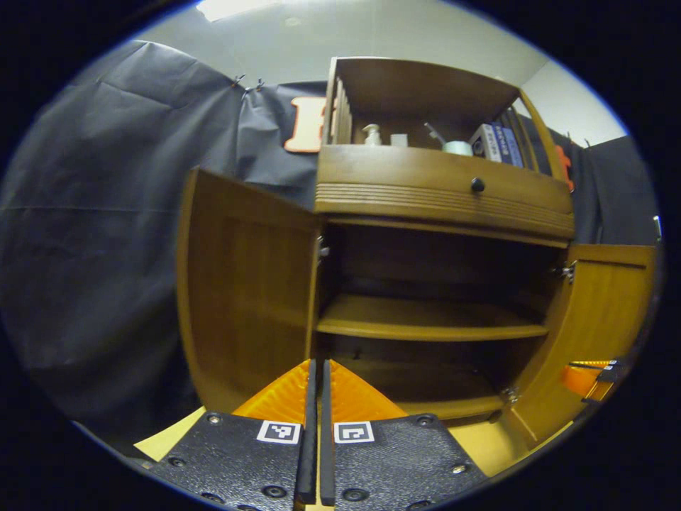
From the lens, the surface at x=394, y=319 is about 44.5 cm away.
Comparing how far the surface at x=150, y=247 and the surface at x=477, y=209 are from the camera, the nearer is the surface at x=477, y=209.
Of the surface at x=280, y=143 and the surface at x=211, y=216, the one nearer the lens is the surface at x=211, y=216.
